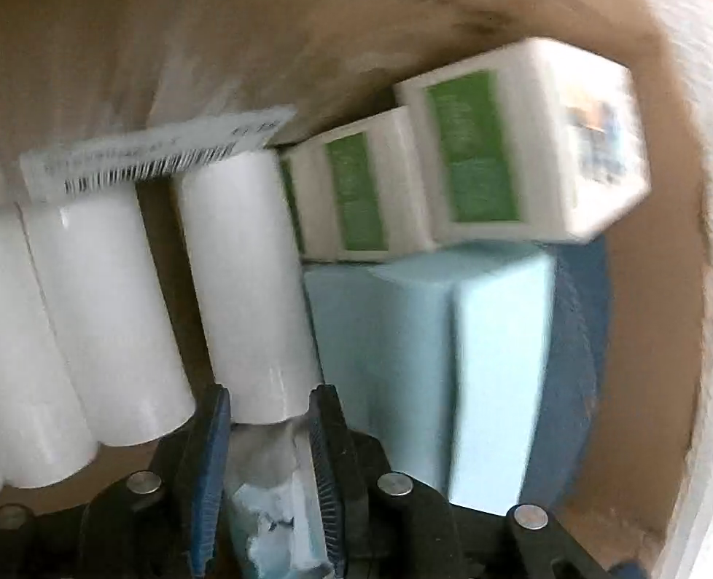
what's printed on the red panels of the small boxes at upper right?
the panels are green, text unreadable
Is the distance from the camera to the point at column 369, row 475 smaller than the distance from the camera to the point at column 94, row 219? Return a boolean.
true
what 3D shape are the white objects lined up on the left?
cylinder
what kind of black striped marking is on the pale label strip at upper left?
barcode
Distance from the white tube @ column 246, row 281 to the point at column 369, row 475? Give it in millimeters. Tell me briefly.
Just about 97 millimetres.
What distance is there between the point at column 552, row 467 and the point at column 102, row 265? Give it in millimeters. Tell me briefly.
About 207 millimetres, straight-line.
